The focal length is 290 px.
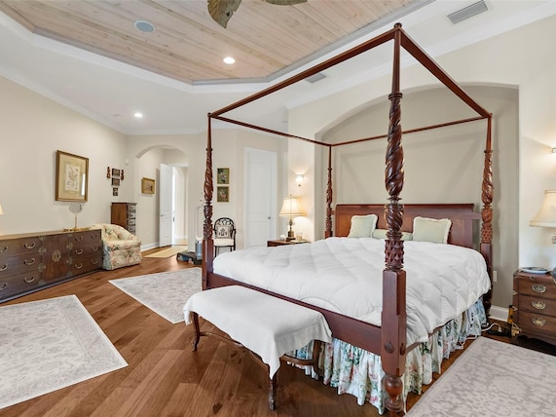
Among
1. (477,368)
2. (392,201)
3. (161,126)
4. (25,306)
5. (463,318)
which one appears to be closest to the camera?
(392,201)

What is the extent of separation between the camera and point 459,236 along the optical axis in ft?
10.8

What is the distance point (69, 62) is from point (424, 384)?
5.02 meters

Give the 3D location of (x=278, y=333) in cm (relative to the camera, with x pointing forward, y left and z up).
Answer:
(156, 0, -68)

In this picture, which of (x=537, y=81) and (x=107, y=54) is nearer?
(x=537, y=81)

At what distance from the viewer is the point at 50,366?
2.03 m

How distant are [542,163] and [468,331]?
1.67 metres

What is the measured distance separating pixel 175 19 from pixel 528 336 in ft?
14.5

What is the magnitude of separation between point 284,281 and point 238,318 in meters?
0.45

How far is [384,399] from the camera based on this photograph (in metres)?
1.65

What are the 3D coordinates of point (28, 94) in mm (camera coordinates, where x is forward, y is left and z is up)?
(4211, 3711, 1703)

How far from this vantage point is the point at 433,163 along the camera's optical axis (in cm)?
368

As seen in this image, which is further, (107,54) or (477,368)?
(107,54)

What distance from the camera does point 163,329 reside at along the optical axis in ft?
8.94

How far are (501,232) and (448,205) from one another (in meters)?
0.58

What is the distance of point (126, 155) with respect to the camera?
6.71 m

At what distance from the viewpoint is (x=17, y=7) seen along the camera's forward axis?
9.14 ft

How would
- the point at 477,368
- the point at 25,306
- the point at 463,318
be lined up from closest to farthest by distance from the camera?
the point at 477,368
the point at 463,318
the point at 25,306

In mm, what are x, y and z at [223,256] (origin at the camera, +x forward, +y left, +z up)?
(2725, 521, -459)

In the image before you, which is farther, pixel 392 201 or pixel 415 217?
pixel 415 217

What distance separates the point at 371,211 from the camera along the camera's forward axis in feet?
13.3

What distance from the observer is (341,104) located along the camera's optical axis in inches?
166

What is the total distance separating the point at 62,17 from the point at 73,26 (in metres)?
0.16
